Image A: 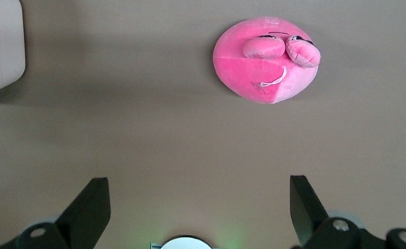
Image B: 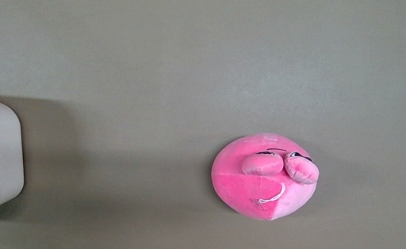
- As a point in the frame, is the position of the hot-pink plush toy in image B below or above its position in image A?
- below
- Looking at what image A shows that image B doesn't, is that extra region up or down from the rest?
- down
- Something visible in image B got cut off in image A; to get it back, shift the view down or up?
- up
